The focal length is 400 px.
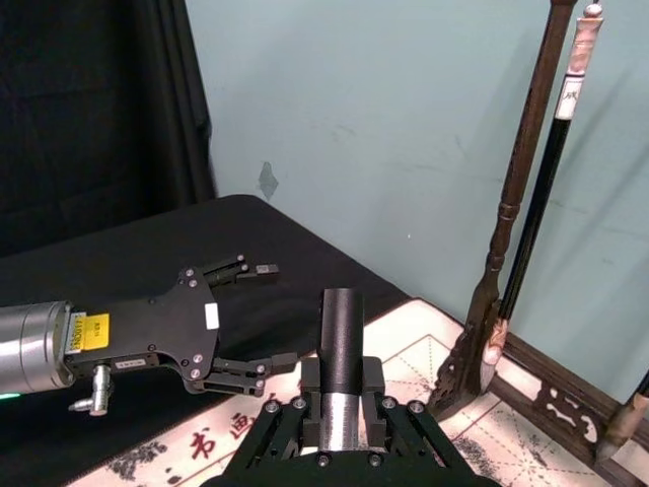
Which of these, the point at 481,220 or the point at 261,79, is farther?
the point at 261,79

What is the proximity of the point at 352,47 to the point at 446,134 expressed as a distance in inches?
6.62

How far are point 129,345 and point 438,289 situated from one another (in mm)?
358

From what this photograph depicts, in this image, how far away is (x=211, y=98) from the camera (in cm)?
83.9

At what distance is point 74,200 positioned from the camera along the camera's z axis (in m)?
0.79

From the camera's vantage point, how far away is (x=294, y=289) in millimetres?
531

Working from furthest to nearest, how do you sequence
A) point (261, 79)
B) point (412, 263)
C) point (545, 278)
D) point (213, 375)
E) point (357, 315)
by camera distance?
point (261, 79)
point (412, 263)
point (545, 278)
point (213, 375)
point (357, 315)

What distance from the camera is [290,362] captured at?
0.28 meters

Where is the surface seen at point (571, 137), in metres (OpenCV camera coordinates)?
(0.198, -0.084, 0.314)

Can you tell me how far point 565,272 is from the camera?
13.87 inches

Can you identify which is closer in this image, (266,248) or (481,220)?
(481,220)

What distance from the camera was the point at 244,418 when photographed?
0.36m

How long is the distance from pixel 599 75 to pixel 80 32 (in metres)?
0.79

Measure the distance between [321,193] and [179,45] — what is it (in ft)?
1.50

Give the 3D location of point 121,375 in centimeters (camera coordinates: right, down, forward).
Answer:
(-20.5, 13.5, 40.4)

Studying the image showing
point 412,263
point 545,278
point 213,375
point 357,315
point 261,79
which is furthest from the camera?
point 261,79

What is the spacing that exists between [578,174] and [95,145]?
2.661 ft

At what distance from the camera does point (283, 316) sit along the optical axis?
0.48 meters

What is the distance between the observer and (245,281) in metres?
0.33

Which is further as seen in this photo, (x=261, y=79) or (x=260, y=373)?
(x=261, y=79)

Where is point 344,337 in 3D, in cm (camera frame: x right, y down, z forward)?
(0.9, 3.8, 16.3)

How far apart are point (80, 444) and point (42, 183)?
1.906 ft

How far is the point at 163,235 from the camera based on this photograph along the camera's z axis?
26.14 inches
